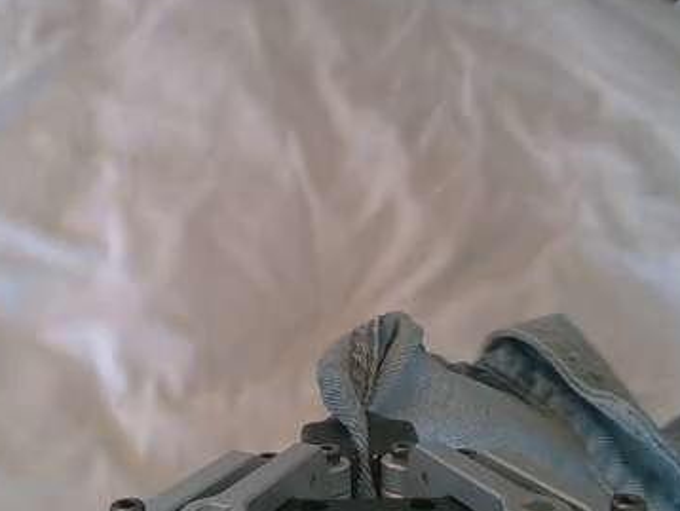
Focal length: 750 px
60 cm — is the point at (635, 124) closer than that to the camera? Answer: nope
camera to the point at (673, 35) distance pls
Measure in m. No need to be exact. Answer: 1.43
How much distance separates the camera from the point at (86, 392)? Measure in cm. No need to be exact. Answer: 56
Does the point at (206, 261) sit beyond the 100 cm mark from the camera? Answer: nope
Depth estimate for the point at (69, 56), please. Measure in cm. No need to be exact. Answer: 94
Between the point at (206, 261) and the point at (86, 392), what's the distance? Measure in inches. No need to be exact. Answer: 7
